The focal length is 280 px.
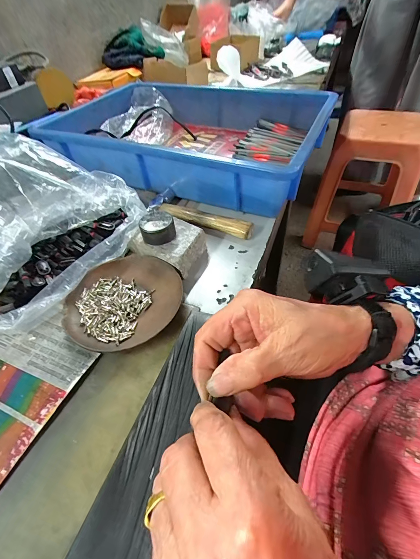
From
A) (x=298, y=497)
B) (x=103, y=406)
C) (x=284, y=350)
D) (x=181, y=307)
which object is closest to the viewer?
(x=298, y=497)

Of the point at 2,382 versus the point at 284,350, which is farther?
the point at 2,382

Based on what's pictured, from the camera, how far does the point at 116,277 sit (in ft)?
0.993

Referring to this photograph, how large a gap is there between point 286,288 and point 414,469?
3.282ft

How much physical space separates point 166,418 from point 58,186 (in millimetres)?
326

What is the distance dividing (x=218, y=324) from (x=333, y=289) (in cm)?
10.0

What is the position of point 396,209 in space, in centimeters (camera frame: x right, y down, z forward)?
(35.3, -13.3, 52.9)

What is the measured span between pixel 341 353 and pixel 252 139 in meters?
0.432

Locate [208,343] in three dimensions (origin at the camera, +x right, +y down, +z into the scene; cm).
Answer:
(-0.1, 4.3, 18.8)

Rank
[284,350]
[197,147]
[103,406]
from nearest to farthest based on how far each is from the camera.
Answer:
[284,350] < [103,406] < [197,147]

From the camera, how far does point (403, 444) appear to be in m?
0.192

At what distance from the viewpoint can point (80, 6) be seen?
70.6cm

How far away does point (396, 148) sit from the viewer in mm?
921

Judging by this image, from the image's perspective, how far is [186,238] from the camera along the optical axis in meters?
0.312

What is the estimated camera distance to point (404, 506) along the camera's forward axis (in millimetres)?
172

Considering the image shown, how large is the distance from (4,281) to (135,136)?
0.376 metres

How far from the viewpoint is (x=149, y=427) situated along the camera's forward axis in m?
0.202

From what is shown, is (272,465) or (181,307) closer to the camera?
(272,465)

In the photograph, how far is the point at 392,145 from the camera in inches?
36.19

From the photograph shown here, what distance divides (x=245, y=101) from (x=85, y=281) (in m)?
0.448

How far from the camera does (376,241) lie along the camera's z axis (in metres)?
0.451

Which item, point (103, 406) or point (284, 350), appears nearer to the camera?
point (284, 350)

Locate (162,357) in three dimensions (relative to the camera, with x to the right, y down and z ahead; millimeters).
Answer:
(-42, 69, 248)
